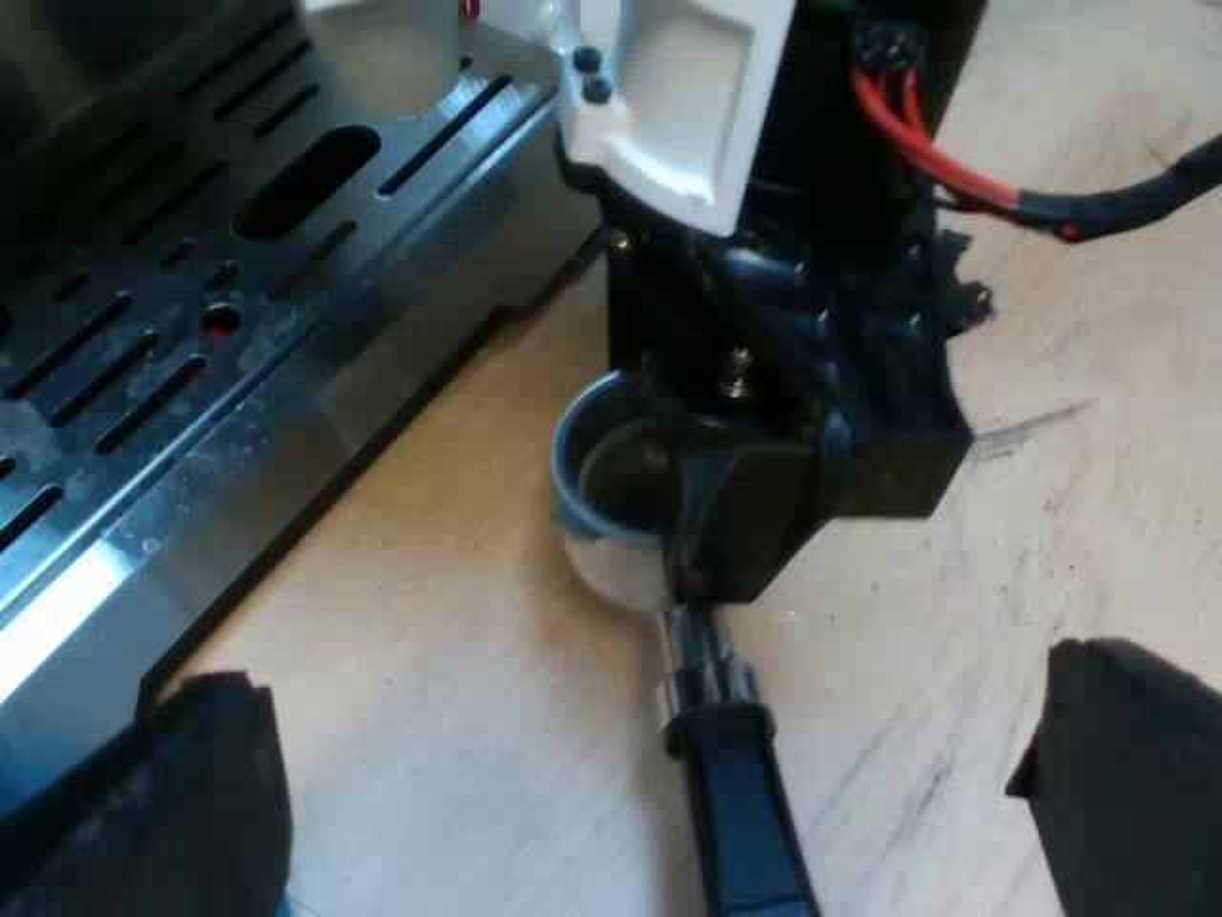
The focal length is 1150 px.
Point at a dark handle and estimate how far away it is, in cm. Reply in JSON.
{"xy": [753, 864], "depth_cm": 23.1}
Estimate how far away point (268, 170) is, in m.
0.34
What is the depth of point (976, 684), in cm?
31.6
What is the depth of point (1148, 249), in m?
0.42
